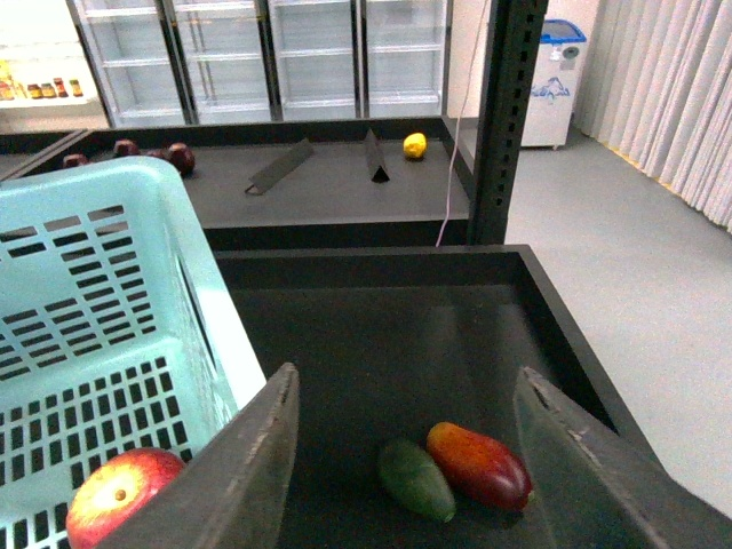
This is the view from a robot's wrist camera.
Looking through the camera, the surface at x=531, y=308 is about 72.2 centimeters away.
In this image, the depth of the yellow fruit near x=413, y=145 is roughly 118.8 centimeters.
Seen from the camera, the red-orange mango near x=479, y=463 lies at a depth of 48.3 centimeters.
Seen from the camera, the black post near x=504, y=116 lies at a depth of 67.5 centimeters.
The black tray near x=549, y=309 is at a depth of 65.2 centimeters.
